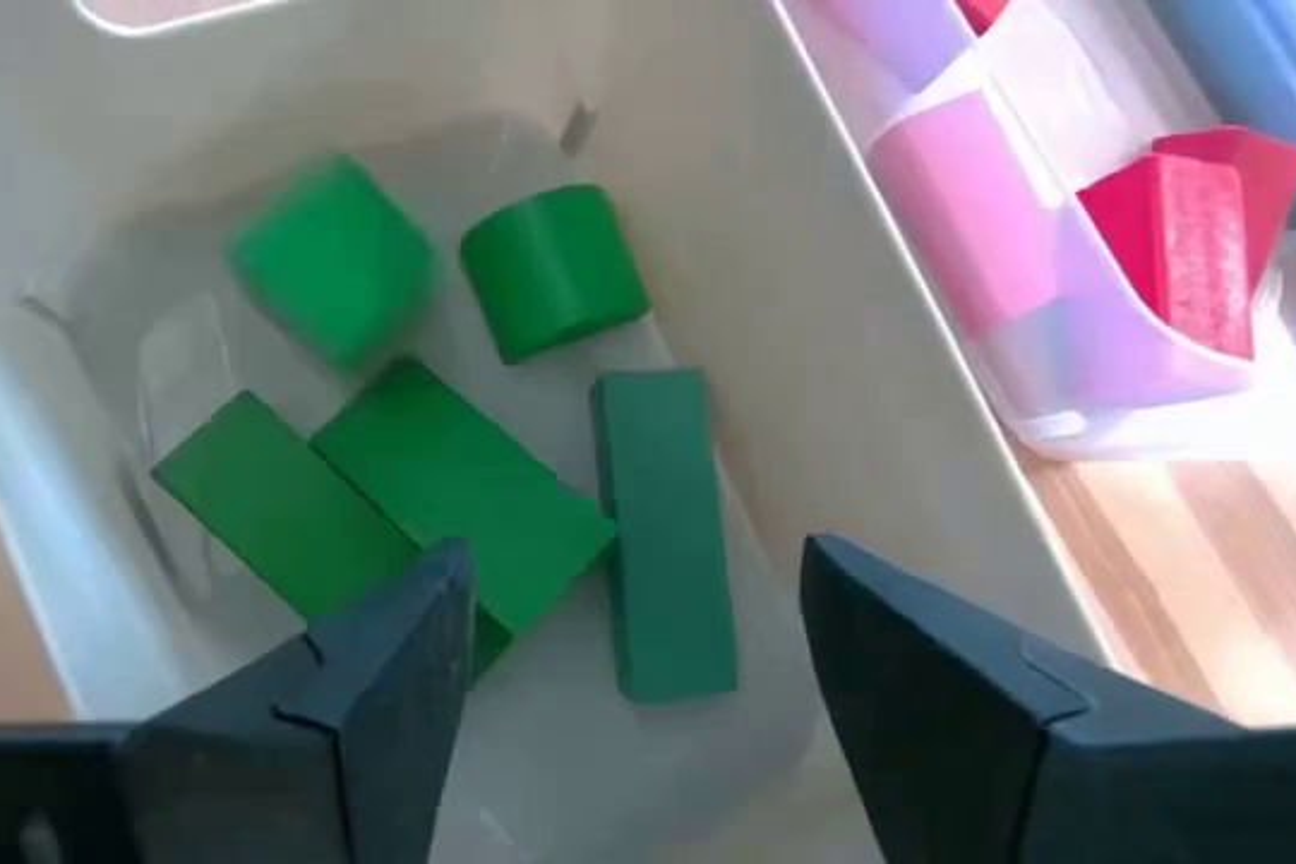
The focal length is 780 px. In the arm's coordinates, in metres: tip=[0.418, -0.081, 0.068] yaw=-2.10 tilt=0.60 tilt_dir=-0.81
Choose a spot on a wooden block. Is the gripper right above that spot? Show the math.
Wooden block: pixel (670, 603)
Going straight down, the gripper lands at: (575, 577)
Offset right in the picture ≈ 0.023 m
Offset up in the picture ≈ -0.006 m
Picture right, in the arm's axes = (cos(yaw), sin(yaw)) = (cos(-2.10), sin(-2.10)) = (-0.505, -0.863)
Picture up, in the arm's axes = (-sin(yaw), cos(yaw)) = (0.863, -0.505)
Move = offset right · picture right + offset up · picture up = 0.023 · (-0.505, -0.863) + (-0.006) · (0.863, -0.505) = (-0.017, -0.017) m
Target = tip + move = (0.418, -0.081) + (-0.017, -0.017) = (0.401, -0.098) m
Distance to move = √((-0.017)² + (-0.017)²) = 0.024 m
Lined up (within 0.02 m)? 0.024 ≥ 0.02, so no
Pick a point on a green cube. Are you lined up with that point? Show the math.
Green cube: pixel (330, 255)
Going straight down, the gripper lands at: (575, 577)
Offset right in the picture ≈ -0.051 m
Offset up in the picture ≈ 0.060 m
Picture right, in the arm's axes = (cos(yaw), sin(yaw)) = (cos(-2.10), sin(-2.10)) = (-0.505, -0.863)
Picture up, in the arm's axes = (-sin(yaw), cos(yaw)) = (0.863, -0.505)
Move = offset right · picture right + offset up · picture up = -0.051 · (-0.505, -0.863) + 0.060 · (0.863, -0.505) = (0.078, 0.014) m
Target = tip + move = (0.418, -0.081) + (0.078, 0.014) = (0.496, -0.067) m
Distance to move = √(0.078² + 0.014²) = 0.079 m
Lined up (within 0.02 m)? 0.079 ≥ 0.02, so no
